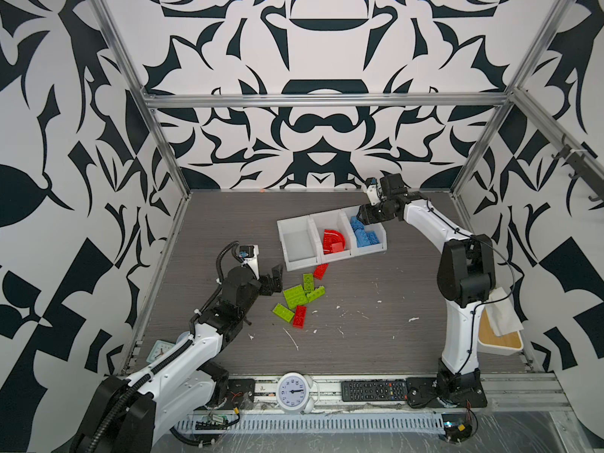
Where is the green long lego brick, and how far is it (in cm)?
(308, 278), 94.8 cm
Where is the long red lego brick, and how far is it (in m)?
(319, 272), 0.978 m
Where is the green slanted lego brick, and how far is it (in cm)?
(319, 293), 92.9 cm
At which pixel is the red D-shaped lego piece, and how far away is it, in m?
(333, 241), 1.038 m
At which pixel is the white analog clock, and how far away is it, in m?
(292, 393), 0.730 m
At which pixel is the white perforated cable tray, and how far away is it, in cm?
(399, 420), 72.3 cm
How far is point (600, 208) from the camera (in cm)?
67.0
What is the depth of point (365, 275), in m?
0.990
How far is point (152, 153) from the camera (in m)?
1.054
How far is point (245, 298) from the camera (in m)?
0.657
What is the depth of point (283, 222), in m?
1.034
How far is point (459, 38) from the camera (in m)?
0.832
